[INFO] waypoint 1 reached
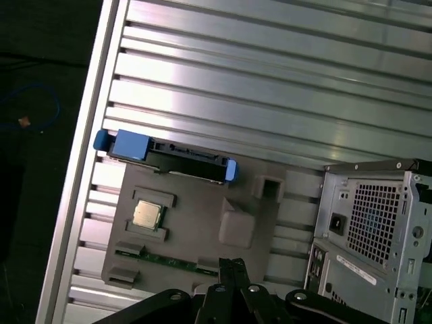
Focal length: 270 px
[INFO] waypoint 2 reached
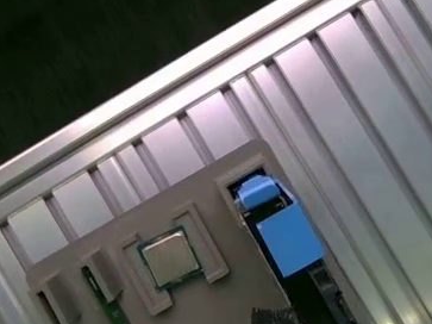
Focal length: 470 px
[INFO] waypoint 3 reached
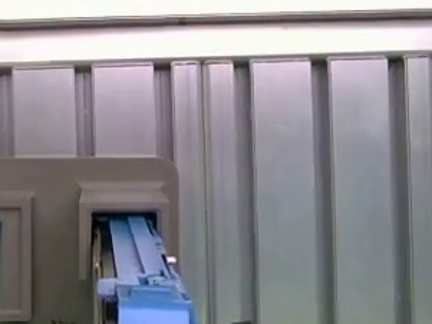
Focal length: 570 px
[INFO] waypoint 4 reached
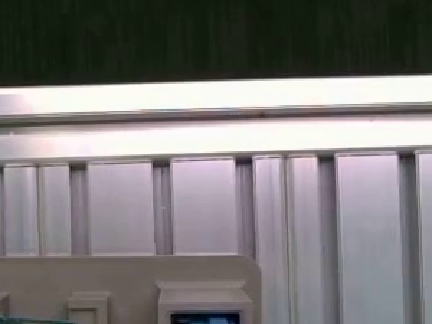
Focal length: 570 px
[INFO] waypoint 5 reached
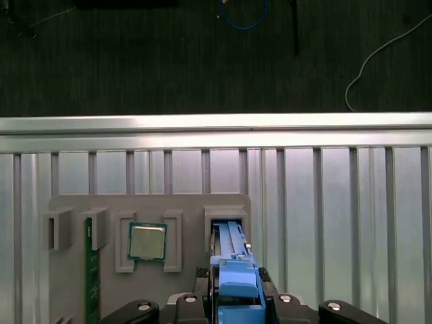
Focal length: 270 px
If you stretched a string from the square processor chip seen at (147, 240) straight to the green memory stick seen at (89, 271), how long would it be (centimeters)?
6.0
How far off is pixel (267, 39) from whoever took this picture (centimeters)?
111.4
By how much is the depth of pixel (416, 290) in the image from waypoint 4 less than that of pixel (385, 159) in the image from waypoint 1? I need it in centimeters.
10.3
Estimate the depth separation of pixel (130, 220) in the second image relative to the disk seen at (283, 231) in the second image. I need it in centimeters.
15.3
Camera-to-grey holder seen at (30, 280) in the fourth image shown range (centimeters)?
25.6
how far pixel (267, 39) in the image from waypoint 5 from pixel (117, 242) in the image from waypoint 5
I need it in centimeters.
109.0
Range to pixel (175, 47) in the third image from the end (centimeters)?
28.0
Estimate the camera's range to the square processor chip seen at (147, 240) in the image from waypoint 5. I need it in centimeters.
25.8
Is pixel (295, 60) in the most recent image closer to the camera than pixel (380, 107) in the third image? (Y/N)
N.
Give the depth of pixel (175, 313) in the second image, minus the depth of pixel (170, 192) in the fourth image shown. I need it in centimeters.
8.5
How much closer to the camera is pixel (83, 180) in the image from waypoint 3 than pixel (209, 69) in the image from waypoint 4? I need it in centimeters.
83.4
